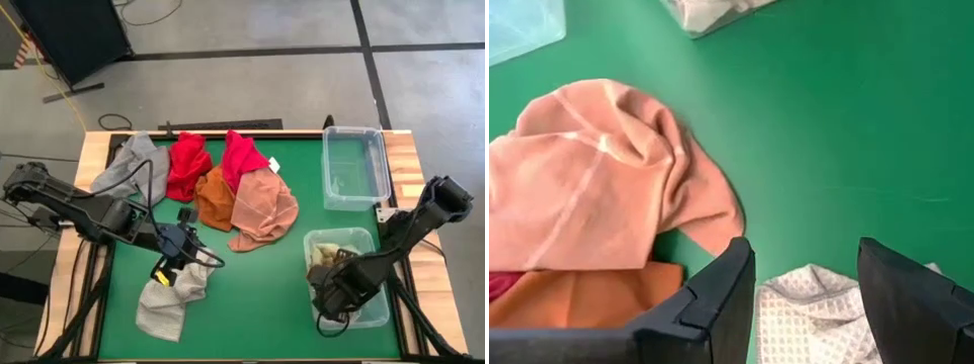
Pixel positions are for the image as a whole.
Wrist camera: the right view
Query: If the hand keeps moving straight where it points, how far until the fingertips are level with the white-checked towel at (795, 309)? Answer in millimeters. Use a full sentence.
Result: Looking down the gripper's axis, the fingertips are behind the white-checked towel at (795, 309) by 146 millimeters.
